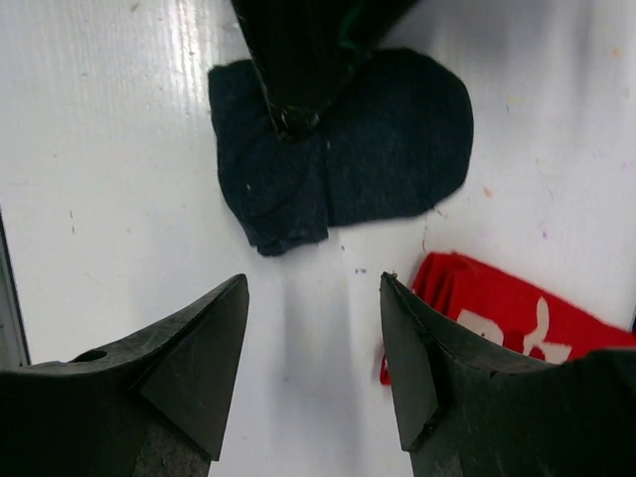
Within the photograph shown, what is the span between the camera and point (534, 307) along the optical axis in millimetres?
210

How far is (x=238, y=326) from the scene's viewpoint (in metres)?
0.135

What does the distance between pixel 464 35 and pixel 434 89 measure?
0.110ft

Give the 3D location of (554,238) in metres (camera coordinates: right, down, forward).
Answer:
(0.125, 0.001, 0.214)

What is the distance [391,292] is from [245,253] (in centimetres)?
10.1

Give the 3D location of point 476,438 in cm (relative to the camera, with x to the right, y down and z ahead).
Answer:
(2.3, 3.1, 6.0)

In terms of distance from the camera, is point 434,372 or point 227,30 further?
point 227,30

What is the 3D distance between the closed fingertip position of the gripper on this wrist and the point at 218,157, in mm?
69

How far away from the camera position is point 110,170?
0.630 feet

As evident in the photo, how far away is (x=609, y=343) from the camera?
0.725 ft

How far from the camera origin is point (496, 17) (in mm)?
189

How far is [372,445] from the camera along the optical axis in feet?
0.765

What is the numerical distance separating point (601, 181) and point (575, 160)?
19mm

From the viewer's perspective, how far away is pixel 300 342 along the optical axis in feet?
0.712

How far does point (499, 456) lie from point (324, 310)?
0.531 ft

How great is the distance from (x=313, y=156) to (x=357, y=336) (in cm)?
10.3

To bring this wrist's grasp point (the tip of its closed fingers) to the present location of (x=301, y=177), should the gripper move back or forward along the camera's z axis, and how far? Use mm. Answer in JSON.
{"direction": "forward", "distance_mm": 20}

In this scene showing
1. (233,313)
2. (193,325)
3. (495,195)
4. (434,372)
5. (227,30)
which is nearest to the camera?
(434,372)

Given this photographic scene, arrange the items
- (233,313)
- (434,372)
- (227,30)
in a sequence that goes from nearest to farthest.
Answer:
(434,372) < (233,313) < (227,30)

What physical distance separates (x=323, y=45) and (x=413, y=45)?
7.2 centimetres

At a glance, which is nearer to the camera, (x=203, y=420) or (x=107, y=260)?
(x=203, y=420)

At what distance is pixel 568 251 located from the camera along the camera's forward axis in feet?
0.708

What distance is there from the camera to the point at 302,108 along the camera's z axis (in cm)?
15.9

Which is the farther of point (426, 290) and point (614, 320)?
point (614, 320)

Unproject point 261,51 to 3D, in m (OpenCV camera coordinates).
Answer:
(-0.023, -0.066, 0.138)

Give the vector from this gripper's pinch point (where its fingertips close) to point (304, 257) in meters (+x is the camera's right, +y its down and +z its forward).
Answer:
(-0.006, -0.007, 0.058)

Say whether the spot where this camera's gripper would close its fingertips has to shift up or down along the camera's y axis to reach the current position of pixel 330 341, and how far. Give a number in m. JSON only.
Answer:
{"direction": "down", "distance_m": 0.040}
